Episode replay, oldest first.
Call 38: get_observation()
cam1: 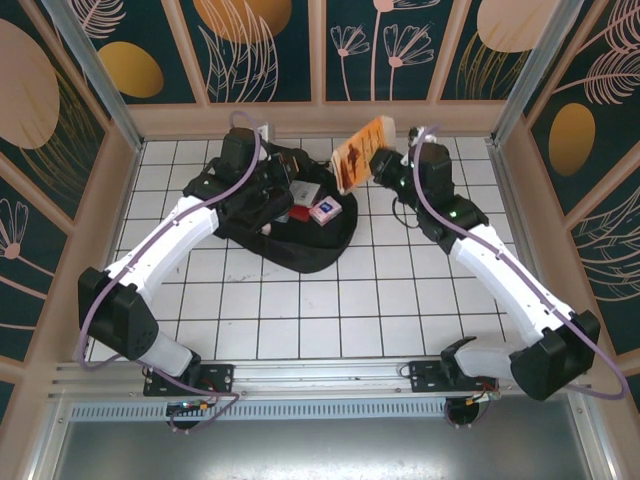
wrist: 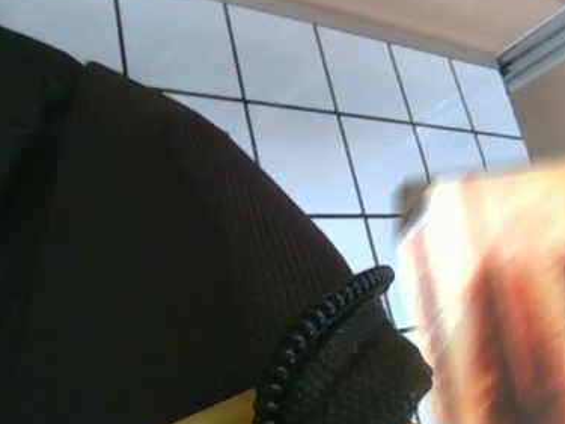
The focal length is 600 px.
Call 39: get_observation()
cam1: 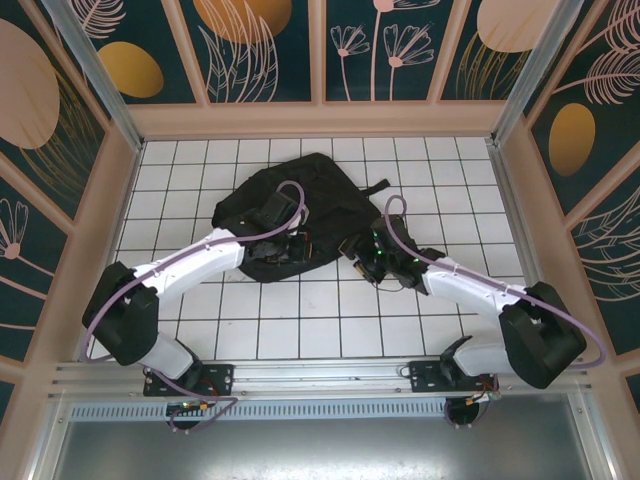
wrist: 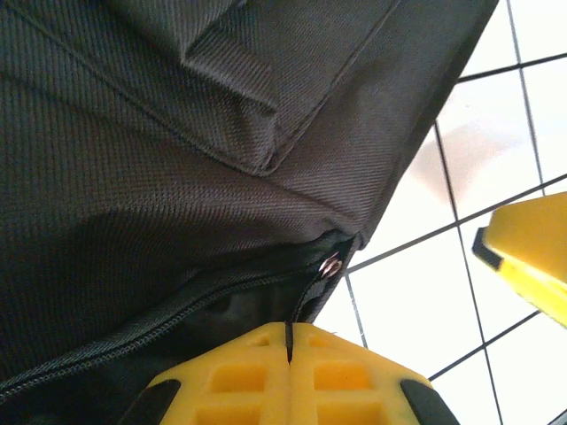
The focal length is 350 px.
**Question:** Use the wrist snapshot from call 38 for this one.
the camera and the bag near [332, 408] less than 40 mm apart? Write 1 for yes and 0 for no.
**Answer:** 0

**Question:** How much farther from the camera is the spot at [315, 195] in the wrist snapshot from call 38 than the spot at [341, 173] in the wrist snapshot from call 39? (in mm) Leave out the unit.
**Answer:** 375

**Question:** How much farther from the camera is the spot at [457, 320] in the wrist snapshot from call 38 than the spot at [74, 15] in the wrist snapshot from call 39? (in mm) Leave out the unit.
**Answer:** 102

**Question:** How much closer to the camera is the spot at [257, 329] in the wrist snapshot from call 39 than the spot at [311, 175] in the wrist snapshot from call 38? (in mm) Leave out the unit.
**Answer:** 411

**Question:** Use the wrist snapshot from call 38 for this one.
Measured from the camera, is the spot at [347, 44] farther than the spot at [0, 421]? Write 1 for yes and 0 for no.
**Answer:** 1

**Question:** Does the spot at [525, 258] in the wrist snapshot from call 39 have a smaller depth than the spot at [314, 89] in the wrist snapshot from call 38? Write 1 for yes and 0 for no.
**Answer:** 1

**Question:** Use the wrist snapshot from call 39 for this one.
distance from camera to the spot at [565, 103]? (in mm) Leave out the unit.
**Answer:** 299

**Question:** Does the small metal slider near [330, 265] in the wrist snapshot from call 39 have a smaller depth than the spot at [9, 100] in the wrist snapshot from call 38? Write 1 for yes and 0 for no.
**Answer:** 1

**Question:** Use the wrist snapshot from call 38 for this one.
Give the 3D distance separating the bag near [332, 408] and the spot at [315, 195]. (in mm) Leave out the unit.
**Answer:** 429

